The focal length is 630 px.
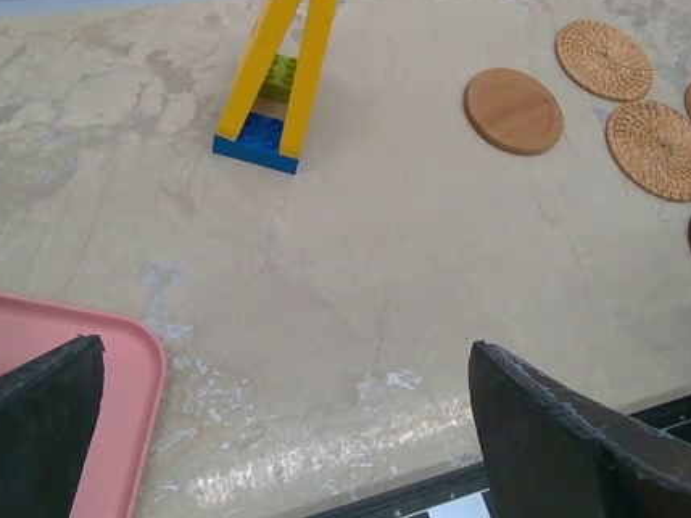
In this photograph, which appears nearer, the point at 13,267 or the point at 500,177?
the point at 13,267

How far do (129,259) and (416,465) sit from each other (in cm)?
22.8

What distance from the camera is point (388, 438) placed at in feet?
1.307

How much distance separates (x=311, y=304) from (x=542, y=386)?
31.9cm

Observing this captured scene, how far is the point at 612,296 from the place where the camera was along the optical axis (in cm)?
48.8

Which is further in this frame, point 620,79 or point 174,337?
point 620,79

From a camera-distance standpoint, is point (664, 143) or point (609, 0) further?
point (609, 0)

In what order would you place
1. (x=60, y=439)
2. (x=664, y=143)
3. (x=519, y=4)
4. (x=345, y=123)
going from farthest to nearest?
(x=519, y=4), (x=664, y=143), (x=345, y=123), (x=60, y=439)

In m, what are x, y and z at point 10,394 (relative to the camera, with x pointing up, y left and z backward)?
(-0.023, 0.056, -0.103)

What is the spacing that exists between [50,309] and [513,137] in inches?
14.95

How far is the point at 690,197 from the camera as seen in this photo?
550mm

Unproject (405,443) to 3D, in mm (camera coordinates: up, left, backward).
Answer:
(-116, -37, -399)

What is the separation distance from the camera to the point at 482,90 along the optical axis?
548 mm

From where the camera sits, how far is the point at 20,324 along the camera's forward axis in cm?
37.3

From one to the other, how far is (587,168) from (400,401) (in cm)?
27.4

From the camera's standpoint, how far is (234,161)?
46.3cm

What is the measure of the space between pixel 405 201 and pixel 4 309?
0.938 ft

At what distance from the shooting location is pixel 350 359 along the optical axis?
1.364 feet

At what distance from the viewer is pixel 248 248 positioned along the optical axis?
0.435m

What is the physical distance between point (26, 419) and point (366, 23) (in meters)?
0.519

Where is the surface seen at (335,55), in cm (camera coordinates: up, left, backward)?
(17.4, 0.9, -53.5)

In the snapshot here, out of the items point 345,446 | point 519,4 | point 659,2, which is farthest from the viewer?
point 659,2

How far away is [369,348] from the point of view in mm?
423
